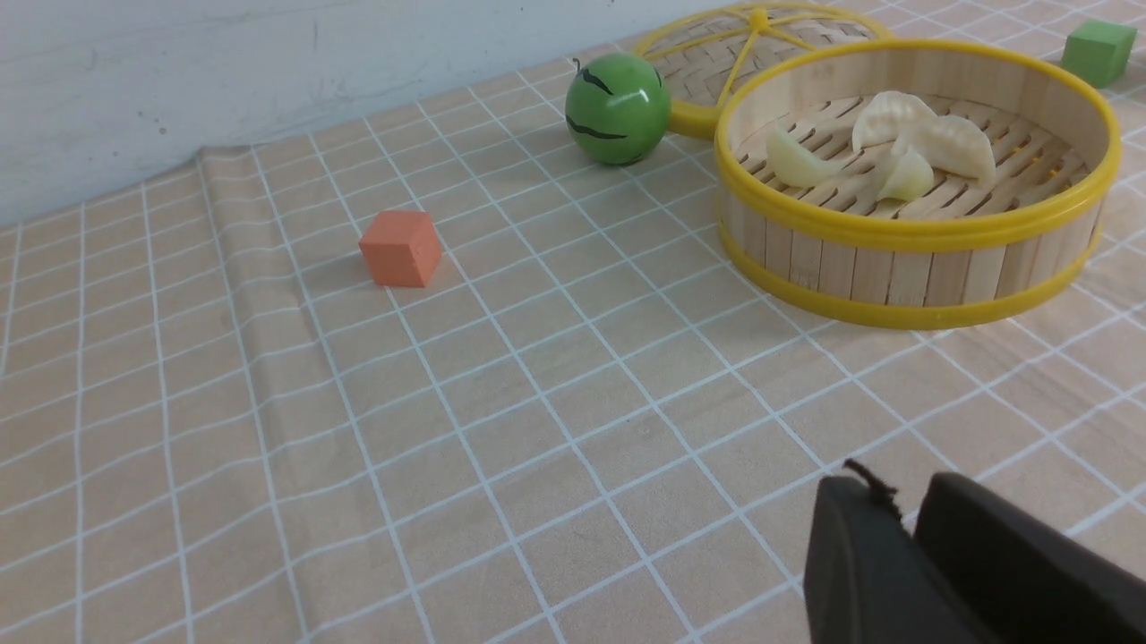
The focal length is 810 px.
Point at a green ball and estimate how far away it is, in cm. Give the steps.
Location: (619, 101)
Opposite edges: (593, 60), (642, 157)
Apparent span = √((642 − 593)² + (157 − 60)²) = 109 px
Actual span ≈ 7.6 cm
Depth = focal length × actual span / apparent span = 810 × 7.6 / 109 = 56.5 cm
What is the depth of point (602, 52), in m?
0.766
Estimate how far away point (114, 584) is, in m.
0.389
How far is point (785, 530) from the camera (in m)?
0.359
